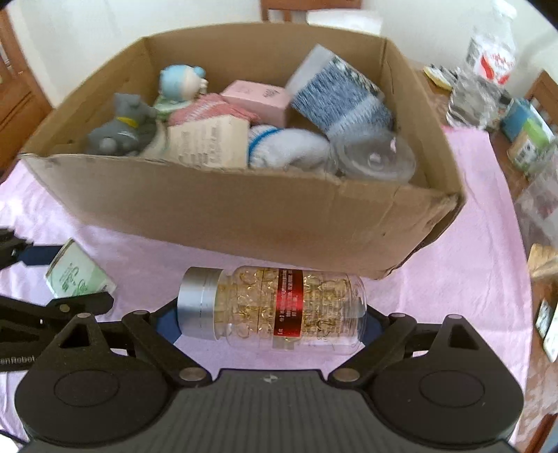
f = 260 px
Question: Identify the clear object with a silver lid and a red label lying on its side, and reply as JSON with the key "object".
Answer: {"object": "jar"}

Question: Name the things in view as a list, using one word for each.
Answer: box, jar, gripper, toy, cloth, bottle

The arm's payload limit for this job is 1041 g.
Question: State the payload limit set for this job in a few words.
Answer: 1041 g

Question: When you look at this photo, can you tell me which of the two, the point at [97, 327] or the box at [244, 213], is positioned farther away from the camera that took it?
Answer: It would be the box at [244, 213].

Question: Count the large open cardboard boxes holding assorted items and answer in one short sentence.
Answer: There is one large open cardboard box.

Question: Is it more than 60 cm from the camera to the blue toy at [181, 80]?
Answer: no

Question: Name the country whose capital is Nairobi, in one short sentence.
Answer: Nairobi is the capital of Kenya.

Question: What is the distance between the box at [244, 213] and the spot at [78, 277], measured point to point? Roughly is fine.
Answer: approx 13 cm

